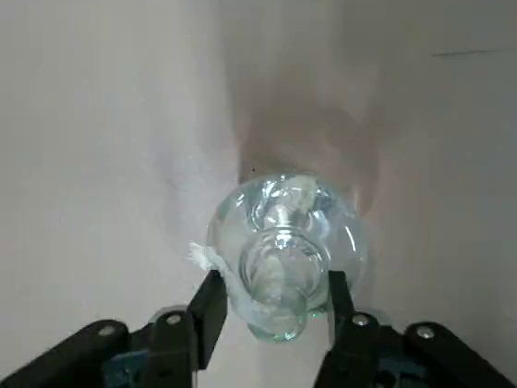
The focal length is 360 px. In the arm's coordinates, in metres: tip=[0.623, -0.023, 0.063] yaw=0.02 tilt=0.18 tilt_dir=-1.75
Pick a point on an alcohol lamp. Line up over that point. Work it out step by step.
Alcohol lamp: at (283, 255)
Where the gripper would land: (278, 287)
Gap right in the image: about 0.002 m
Gap up in the image: about 0.013 m
Image right, in the arm's axes = (cos(yaw), sin(yaw)) = (cos(0.02), sin(0.02)) = (1.000, 0.020)
Image up, in the arm's axes = (-sin(yaw), cos(yaw)) = (-0.020, 1.000)
Move = gap right * image right + gap up * image up = 0.002 * (1.000, 0.020) + 0.013 * (-0.020, 1.000) = (0.002, 0.013) m
Goal = tip + move = (0.623, -0.023) + (0.002, 0.013) = (0.625, -0.010) m
Distance to move = sqrt(0.002^2 + 0.013^2) = 0.013 m
Lined up already (within 0.02 m)? 0.013 < 0.02, so yes
